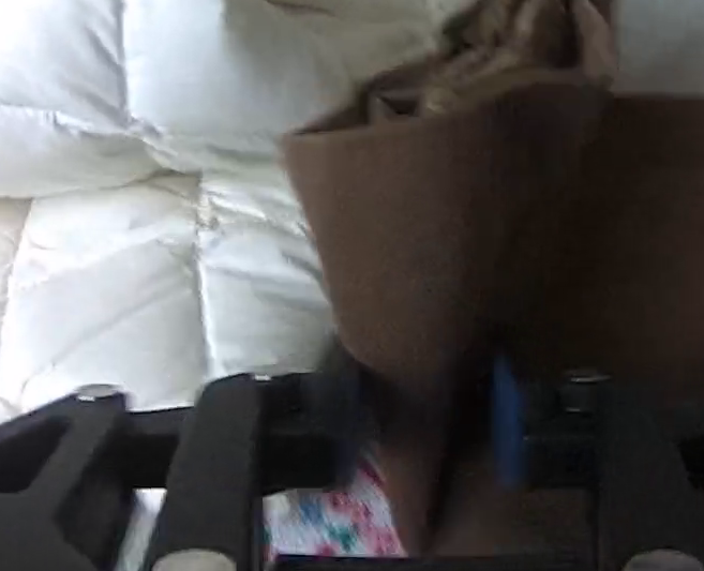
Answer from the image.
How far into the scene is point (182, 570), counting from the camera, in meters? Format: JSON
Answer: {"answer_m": 0.067}
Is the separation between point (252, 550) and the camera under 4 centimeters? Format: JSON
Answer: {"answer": false}
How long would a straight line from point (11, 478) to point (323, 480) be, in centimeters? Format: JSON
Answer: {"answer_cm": 4.2}
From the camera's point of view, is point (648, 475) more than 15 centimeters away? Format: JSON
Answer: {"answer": false}
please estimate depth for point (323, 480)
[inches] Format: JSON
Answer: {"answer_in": 4.2}
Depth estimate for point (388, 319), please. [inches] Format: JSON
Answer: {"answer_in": 5.0}
